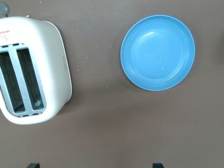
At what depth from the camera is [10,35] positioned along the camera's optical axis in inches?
14.29

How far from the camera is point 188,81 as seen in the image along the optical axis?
553mm

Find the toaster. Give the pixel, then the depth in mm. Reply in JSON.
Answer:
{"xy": [24, 69], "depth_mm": 395}

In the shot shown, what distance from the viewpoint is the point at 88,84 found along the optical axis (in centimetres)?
55.2

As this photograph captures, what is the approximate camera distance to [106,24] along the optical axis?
0.517 m

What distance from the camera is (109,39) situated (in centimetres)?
52.5

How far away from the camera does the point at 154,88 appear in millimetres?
538

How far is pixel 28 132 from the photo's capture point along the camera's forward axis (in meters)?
0.584

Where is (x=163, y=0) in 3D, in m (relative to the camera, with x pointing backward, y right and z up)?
(-0.505, 0.132, 0.217)

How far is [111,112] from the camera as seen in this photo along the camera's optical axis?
0.572 metres

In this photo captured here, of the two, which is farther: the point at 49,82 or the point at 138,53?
the point at 138,53

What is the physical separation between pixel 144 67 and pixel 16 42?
12.82 inches

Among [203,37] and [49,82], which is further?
[203,37]

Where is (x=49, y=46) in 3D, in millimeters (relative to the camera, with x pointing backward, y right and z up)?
(-400, -130, 79)

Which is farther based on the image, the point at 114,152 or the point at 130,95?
the point at 114,152

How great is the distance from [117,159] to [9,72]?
1.360ft

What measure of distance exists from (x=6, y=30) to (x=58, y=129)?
33.3 centimetres

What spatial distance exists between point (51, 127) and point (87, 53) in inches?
10.09
